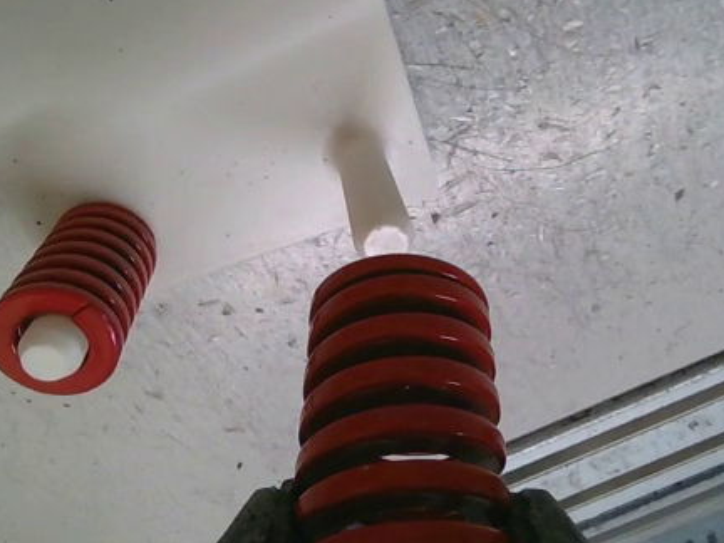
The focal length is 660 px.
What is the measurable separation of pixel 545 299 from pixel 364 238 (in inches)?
4.58

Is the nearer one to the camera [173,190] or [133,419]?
[173,190]

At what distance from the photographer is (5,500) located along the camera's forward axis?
0.262 meters

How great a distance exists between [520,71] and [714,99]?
0.069 metres

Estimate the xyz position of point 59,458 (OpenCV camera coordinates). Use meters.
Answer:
(-0.116, 0.072, 0.254)

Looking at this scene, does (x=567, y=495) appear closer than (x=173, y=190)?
No

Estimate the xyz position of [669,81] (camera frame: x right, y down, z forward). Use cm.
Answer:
(9.9, -6.1, 20.6)

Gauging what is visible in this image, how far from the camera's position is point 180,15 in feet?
0.574

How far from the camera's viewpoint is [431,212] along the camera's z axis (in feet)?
0.723

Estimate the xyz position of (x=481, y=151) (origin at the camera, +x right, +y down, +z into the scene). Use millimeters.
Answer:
(39, -39, 212)

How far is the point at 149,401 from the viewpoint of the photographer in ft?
0.808

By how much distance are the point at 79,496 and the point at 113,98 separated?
166 mm

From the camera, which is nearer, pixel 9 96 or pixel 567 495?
pixel 9 96

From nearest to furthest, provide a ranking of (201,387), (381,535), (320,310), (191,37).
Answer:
(381,535), (320,310), (191,37), (201,387)

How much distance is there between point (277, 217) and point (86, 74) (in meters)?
0.063

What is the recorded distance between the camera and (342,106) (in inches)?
7.41

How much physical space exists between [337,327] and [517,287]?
0.147 m

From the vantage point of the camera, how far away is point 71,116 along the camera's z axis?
184 millimetres

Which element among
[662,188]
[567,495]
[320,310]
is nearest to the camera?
[320,310]

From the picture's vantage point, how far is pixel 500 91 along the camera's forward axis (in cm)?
20.4

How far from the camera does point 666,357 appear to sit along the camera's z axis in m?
0.259

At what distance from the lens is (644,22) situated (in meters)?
0.197

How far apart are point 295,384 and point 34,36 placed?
0.140m
